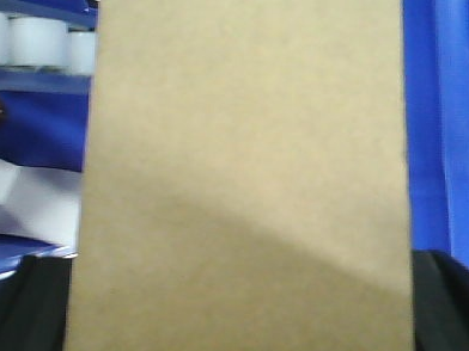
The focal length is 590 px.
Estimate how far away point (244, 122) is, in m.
0.09
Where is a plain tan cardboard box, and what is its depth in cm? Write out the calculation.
Location: (243, 165)
Endpoints: (87, 151), (406, 151)
Size in the image = 406 - 87 = 319 px
Physical size ≈ 5.0 cm
Depth = focal length × physical size / size in the image = 590 × 5.0 / 319 = 9.2 cm
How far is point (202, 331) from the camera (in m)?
0.09
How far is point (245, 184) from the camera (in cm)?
9.2
